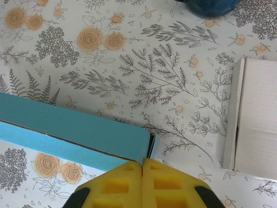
Estimate the straight-line distance from the gripper tips to the white carton at pixel (259,121). Use cm.

approx. 15.8 cm

